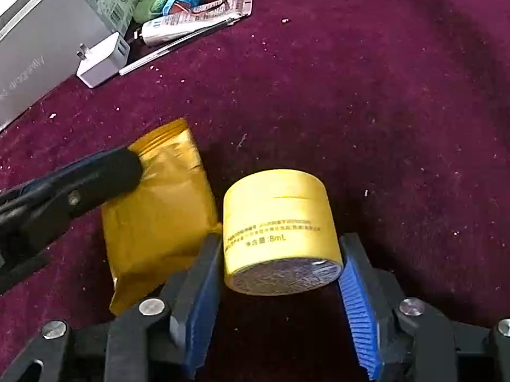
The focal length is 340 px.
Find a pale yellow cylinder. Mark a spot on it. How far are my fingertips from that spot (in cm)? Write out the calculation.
Where the fingertips would meet: pixel (282, 253), depth ≈ 12.9 cm
Pale yellow cylinder: pixel (279, 229), depth ≈ 9.9 cm
Ahead = object depth − fingertip depth = 9.9 − 12.9 = -3.0 cm
Right of the fingertips ≈ -0.1 cm
Down from the fingertips ≈ -1.6 cm
Straight-line distance = √(ahead² + right² + down²) = √((-3.0)² + (-0.1)² + (-1.6)²) = 3.4 cm
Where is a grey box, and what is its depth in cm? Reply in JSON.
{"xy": [91, 1], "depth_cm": 26.7}
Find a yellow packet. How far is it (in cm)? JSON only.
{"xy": [157, 226], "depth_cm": 13.1}
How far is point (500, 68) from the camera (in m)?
0.13
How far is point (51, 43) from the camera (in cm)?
28.3
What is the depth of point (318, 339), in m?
0.11
